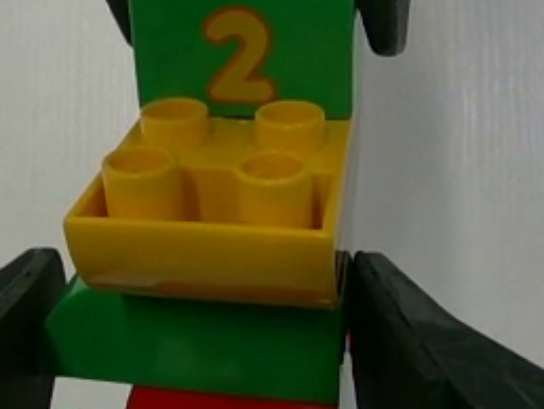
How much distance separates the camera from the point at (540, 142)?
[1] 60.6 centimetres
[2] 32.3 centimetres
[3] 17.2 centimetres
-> [2] 32.3 centimetres
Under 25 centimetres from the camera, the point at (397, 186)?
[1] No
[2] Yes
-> [1] No
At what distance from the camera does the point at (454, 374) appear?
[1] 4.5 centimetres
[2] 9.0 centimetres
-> [2] 9.0 centimetres
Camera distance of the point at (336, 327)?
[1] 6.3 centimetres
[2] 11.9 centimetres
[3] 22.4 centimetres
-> [2] 11.9 centimetres
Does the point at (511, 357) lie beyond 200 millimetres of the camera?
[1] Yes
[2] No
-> [2] No
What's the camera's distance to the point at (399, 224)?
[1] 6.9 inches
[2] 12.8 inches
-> [2] 12.8 inches
